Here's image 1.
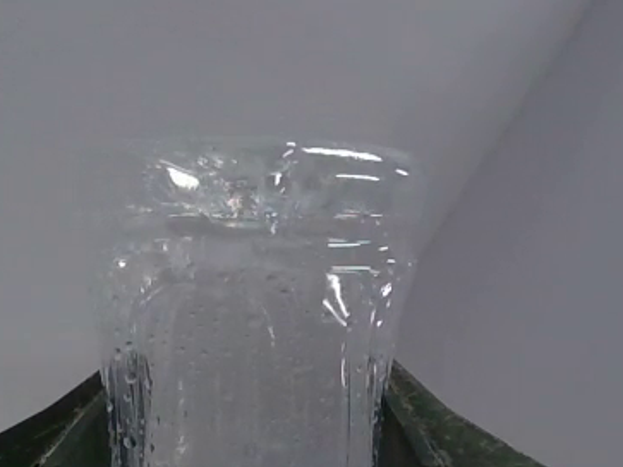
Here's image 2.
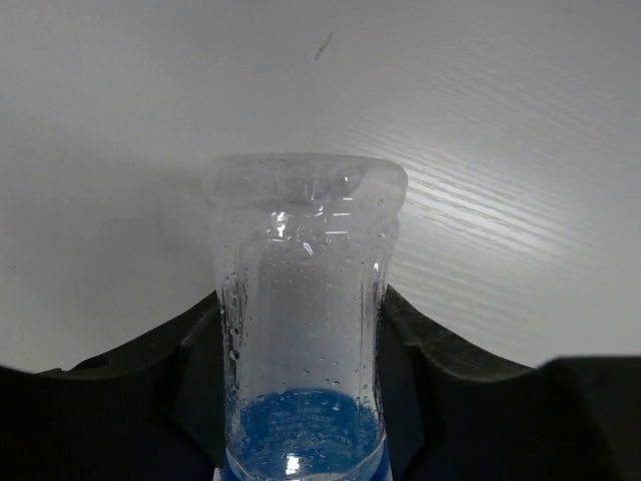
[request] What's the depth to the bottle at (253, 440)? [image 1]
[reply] 175 millimetres
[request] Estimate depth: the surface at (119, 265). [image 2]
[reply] 177 millimetres
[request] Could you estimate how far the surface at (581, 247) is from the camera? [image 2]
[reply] 187 millimetres
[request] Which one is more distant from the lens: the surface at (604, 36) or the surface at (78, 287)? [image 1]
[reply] the surface at (604, 36)
